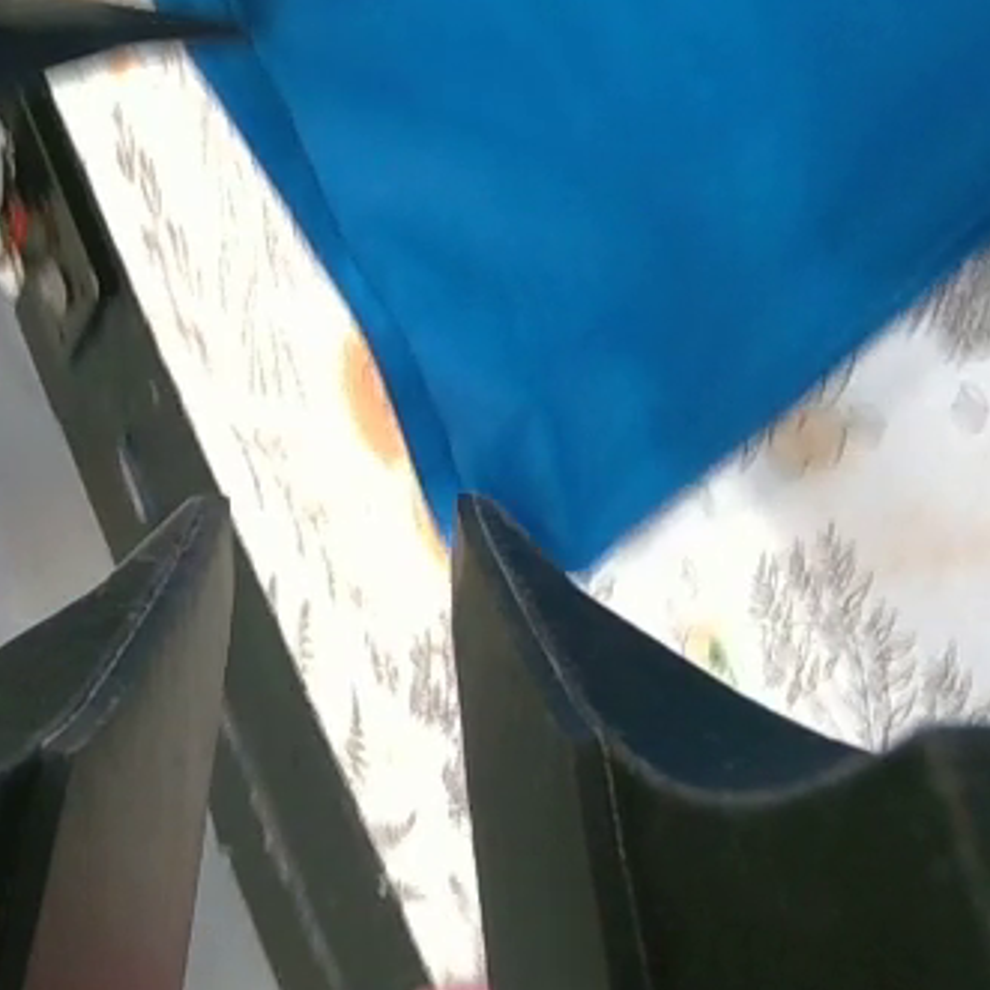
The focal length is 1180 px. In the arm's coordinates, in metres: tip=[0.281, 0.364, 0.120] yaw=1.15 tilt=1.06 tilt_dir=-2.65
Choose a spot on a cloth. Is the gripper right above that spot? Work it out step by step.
Cloth: pixel (680, 19)
Where the gripper would land: (803, 380)
Gap right in the picture: about -0.033 m
Gap up in the picture: about 0.059 m
Picture right, in the arm's axes = (cos(yaw), sin(yaw)) = (cos(1.15), sin(1.15)) = (0.408, 0.913)
Picture up, in the arm's axes = (-sin(yaw), cos(yaw)) = (-0.913, 0.408)
Move = gap right * picture right + gap up * picture up = -0.033 * (0.408, 0.913) + 0.059 * (-0.913, 0.408) = (-0.067, -0.006) m
Goal = tip + move = (0.281, 0.364) + (-0.067, -0.006) = (0.214, 0.358) m
Length of the move = sqrt((-0.067)^2 + (-0.006)^2) = 0.067 m
Lined up (within 0.02 m)? 0.067 >= 0.02, so no
